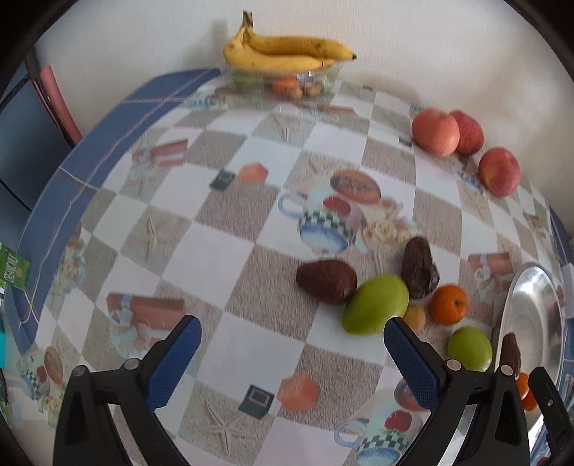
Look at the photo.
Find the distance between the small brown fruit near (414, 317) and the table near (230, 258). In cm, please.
15.8
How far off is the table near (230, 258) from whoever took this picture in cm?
18.2
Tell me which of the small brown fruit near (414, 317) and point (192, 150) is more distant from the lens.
point (192, 150)
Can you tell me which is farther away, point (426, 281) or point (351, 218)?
point (351, 218)
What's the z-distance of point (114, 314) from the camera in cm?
15.5
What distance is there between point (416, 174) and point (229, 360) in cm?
27.5
